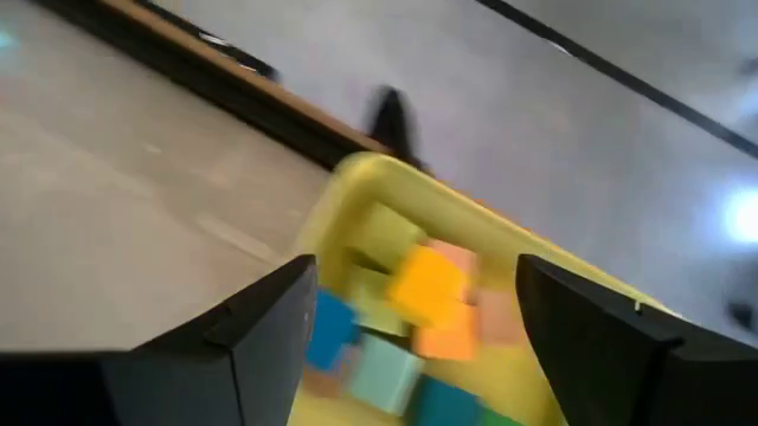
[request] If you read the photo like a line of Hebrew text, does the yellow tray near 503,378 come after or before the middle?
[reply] Before.
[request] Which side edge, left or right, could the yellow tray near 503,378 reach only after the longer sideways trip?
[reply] Left.
